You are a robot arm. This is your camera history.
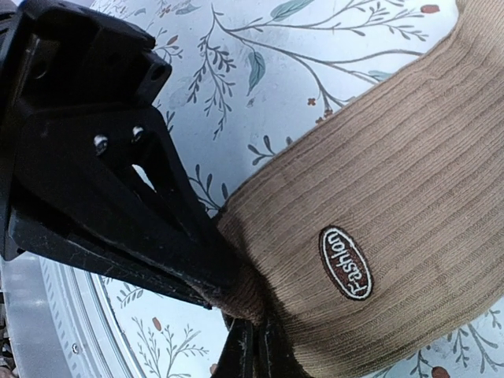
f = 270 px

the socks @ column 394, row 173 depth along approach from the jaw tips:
1.2 cm
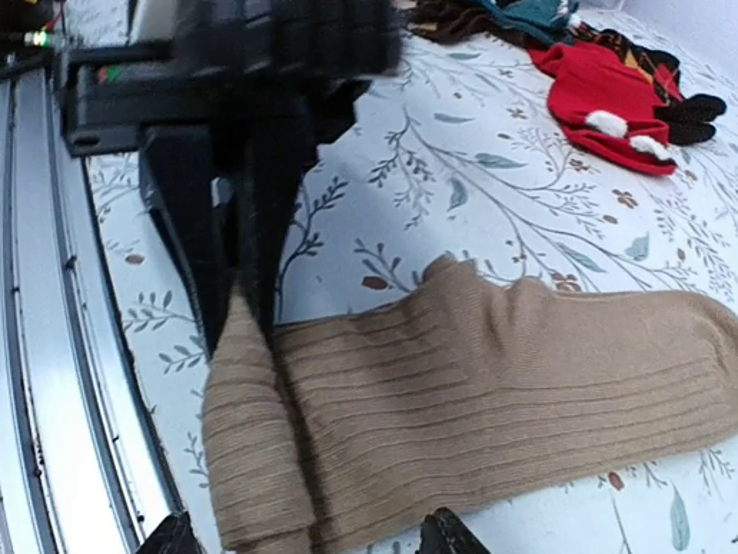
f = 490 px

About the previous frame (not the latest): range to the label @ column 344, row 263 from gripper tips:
4.1 cm
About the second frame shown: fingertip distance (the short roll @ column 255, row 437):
3.6 cm
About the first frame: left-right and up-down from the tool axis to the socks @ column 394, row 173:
4.5 cm right, 5.7 cm up
